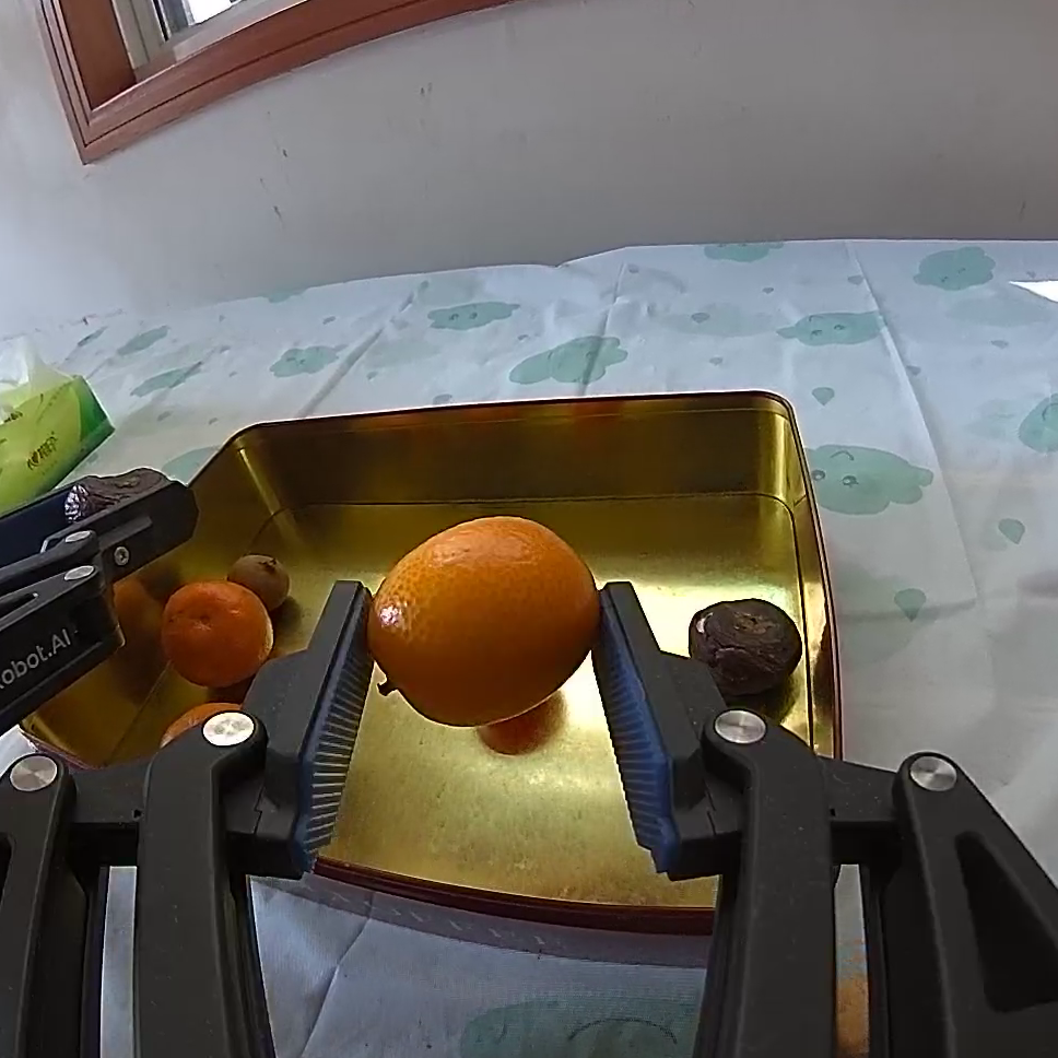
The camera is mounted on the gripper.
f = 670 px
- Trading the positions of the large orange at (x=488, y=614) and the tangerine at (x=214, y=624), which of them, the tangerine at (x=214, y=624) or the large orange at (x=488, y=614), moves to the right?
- the tangerine
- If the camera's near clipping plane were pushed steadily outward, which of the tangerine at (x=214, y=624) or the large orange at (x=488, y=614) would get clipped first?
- the large orange
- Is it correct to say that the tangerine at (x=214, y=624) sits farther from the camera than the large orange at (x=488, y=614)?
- yes
